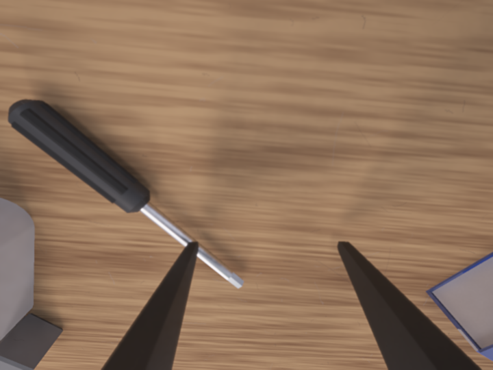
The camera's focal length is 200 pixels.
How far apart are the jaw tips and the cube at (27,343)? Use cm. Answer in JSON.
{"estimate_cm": 18.0}

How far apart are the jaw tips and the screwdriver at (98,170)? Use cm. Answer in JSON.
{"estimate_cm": 7.9}

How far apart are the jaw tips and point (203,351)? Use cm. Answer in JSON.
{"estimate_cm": 13.6}

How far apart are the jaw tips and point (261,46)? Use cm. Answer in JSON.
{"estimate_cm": 8.3}

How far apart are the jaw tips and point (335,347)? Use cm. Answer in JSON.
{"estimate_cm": 13.2}

